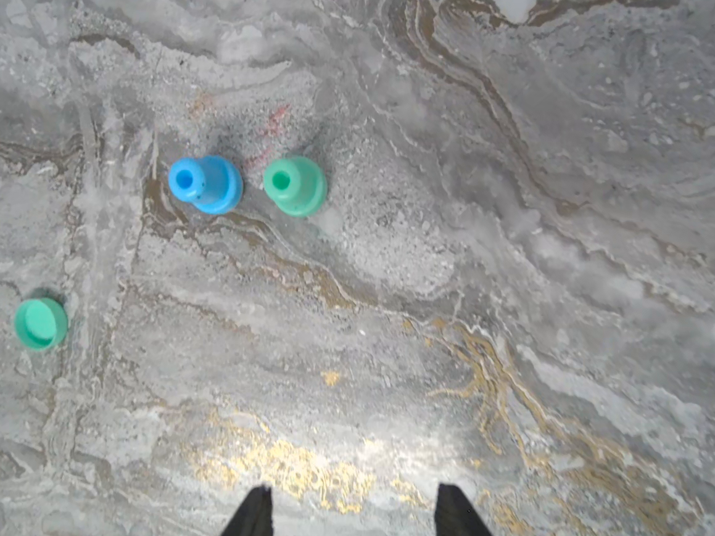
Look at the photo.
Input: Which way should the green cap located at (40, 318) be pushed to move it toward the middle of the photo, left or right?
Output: right
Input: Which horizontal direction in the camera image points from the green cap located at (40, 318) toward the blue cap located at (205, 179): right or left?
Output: right
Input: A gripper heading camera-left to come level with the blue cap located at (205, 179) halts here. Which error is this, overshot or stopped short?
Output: stopped short
